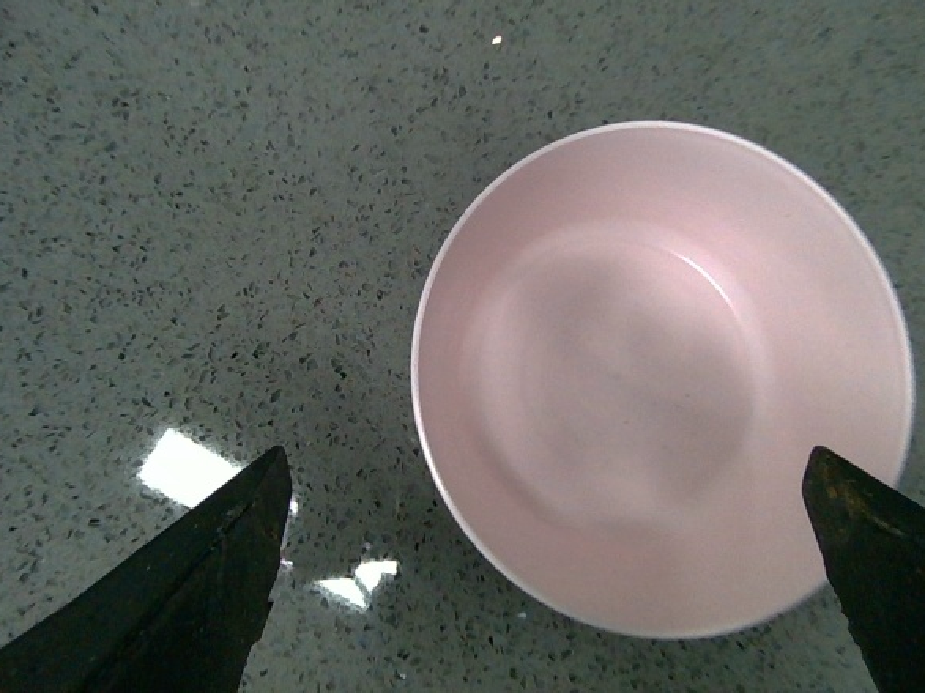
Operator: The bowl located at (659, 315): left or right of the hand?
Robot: Right, I think.
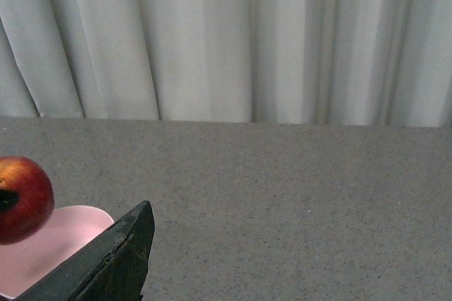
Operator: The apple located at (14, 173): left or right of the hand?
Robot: Left, I think.
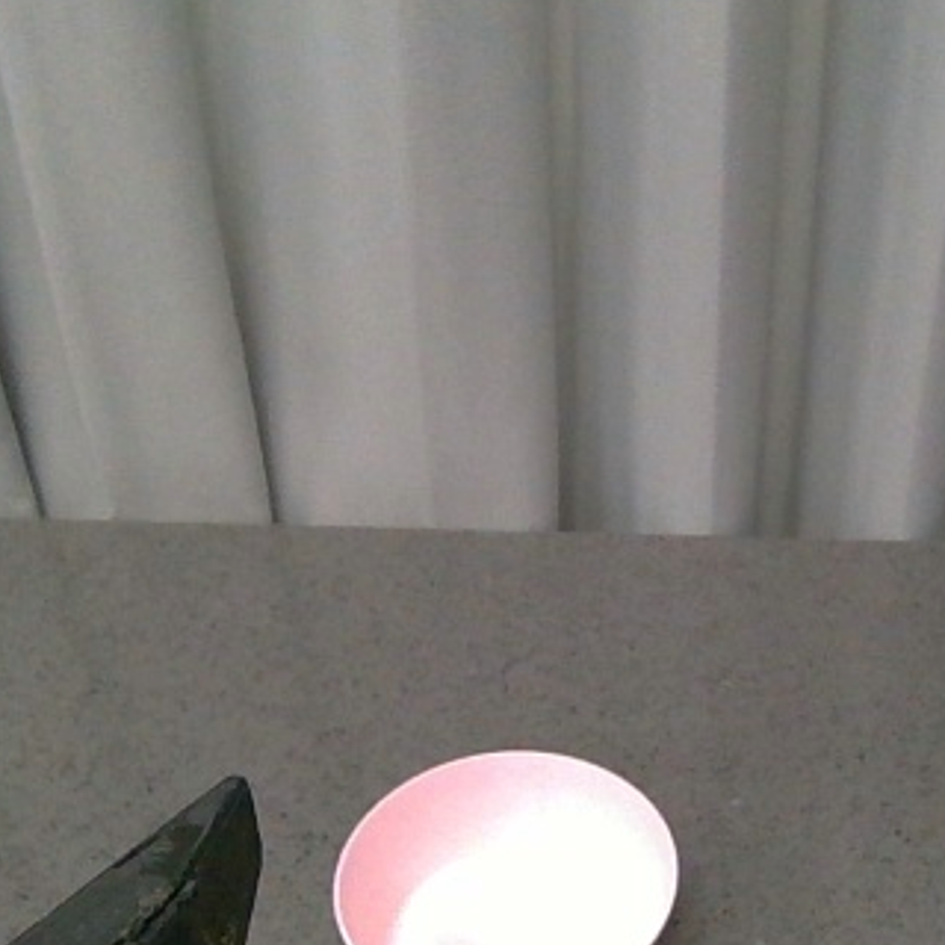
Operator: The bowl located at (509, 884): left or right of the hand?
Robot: Left, I think.
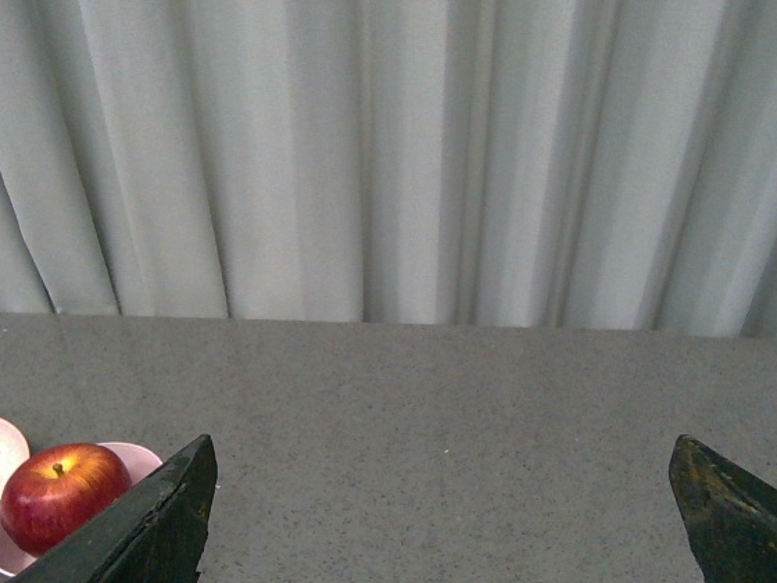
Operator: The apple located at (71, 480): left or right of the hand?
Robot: Left, I think.
